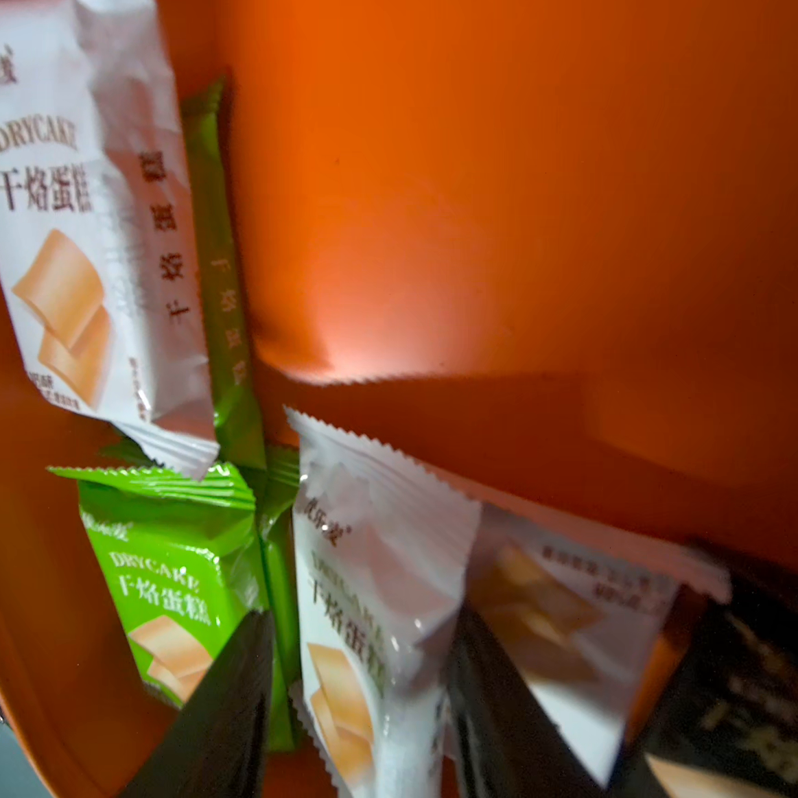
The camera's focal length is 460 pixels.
Query: Would shifting the gripper to the right, as the camera sees it, shrink its sideways misalignment with the white packet seen at (x=57, y=75)?
Result: no
Query: Scanning upward from the bottom edge of the image, which of the bright green packet seen at (x=171, y=530) or the white packet seen at (x=57, y=75) do you hit last?
Result: the white packet
